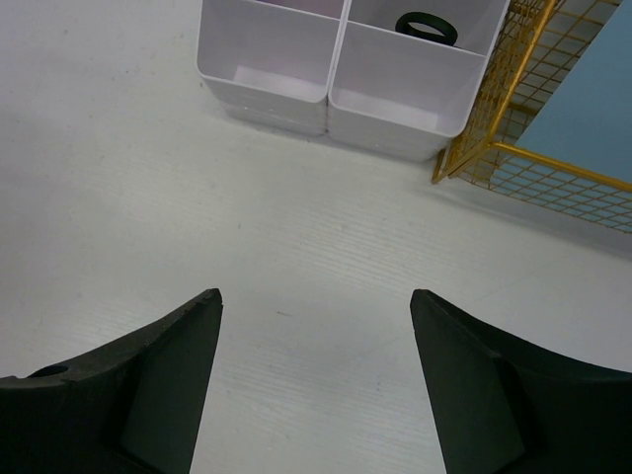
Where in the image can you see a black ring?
[427, 26]

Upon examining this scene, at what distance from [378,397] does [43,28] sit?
1.424 feet

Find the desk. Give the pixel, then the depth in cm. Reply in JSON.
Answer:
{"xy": [147, 197], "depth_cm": 33.0}

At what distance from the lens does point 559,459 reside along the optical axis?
0.062m

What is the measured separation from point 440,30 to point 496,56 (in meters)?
0.041

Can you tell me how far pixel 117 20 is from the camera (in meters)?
0.344

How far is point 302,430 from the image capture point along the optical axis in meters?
0.312

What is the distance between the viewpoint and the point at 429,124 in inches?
12.97

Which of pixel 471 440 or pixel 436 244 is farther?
pixel 436 244

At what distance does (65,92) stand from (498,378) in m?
0.401

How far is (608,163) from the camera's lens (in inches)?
9.17

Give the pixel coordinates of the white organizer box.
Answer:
(336, 70)

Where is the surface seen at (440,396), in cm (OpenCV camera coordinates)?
(3.6, 4.7, 11.5)

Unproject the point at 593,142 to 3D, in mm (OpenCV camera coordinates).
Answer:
(162, -57, 227)

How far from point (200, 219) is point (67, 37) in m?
0.207

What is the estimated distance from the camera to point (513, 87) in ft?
0.643

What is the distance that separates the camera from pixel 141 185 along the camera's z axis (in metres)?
0.331

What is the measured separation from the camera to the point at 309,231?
32.5cm

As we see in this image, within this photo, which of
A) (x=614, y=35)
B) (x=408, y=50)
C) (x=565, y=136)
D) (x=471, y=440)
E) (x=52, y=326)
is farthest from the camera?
(x=52, y=326)

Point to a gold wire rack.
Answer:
[513,127]
